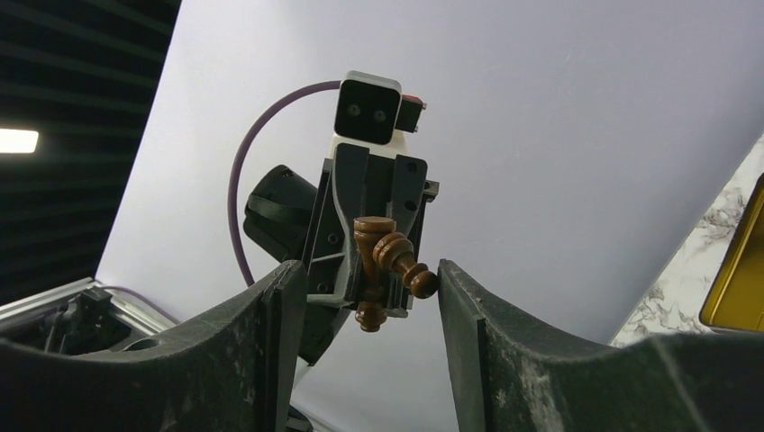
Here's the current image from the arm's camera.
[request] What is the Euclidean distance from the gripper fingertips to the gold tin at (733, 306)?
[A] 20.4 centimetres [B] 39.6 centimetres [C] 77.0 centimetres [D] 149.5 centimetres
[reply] B
